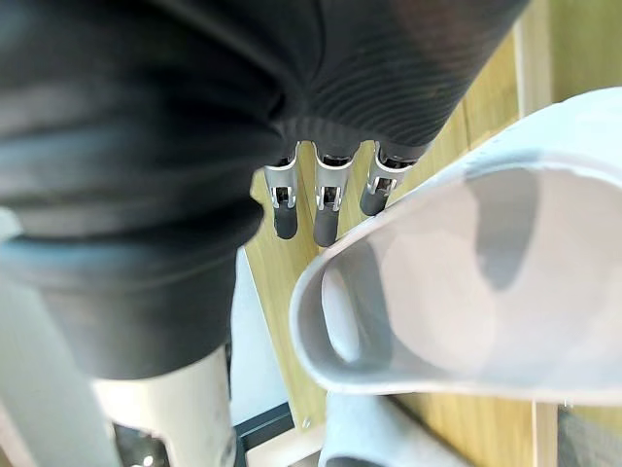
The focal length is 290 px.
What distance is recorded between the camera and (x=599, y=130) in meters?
0.106

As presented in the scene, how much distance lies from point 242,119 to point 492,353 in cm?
16.4

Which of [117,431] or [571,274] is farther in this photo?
[571,274]

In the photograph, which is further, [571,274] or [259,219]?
[571,274]

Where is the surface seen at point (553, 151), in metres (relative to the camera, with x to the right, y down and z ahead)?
(0.091, -0.034, 0.105)

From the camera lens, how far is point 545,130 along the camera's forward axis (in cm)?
11.5

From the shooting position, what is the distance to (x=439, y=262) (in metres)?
0.153

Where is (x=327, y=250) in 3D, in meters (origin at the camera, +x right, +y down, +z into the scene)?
(0.012, 0.003, 0.152)

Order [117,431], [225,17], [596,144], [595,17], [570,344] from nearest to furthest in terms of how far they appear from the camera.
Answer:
[225,17]
[117,431]
[596,144]
[570,344]
[595,17]

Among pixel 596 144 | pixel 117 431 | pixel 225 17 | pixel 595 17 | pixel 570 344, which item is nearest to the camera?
pixel 225 17

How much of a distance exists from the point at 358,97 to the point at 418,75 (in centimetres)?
1.2

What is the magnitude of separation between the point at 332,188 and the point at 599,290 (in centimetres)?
11.9

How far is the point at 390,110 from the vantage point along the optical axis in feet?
0.228

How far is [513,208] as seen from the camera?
12.5cm

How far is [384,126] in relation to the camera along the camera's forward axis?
7.6 cm

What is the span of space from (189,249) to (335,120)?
46mm

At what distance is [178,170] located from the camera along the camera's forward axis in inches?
1.62

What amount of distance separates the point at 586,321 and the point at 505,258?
39mm

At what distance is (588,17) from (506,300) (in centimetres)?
16.3

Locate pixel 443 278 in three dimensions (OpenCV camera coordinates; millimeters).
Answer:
(74, 18, 155)

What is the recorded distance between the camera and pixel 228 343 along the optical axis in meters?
0.068

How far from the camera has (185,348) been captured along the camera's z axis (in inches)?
2.17
